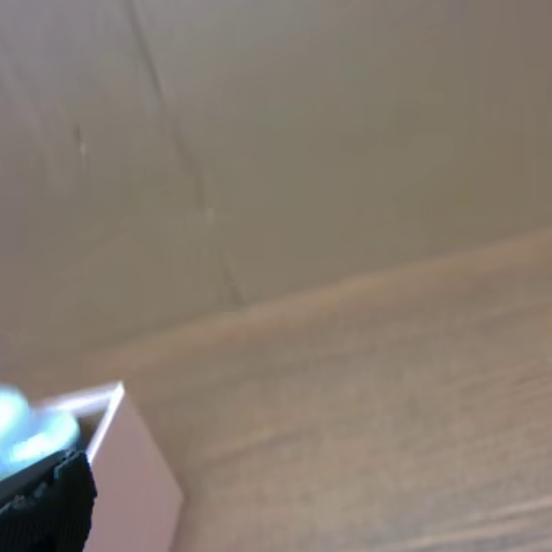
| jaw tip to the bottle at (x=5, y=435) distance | 28.2 centimeters |
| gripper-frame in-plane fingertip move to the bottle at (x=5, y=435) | 18.9 centimeters to the left; 12.9 centimeters down |
